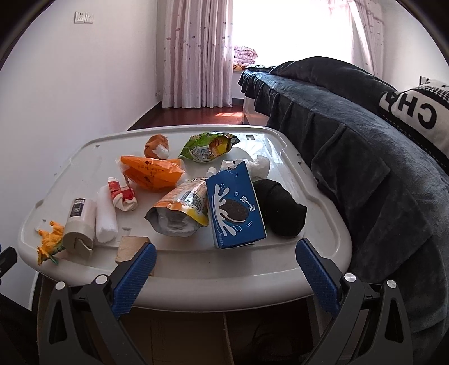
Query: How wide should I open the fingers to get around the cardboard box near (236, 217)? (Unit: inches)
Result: ~1.9 inches.
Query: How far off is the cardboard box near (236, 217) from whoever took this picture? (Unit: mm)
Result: ~163 millimeters.
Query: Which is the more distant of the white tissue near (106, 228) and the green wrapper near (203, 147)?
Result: The green wrapper.
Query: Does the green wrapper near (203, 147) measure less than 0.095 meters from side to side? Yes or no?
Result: Yes.
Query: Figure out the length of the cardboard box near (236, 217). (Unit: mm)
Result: ~76 millimeters.
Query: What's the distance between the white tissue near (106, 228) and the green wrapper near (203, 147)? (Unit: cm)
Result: ~22.5 centimeters.
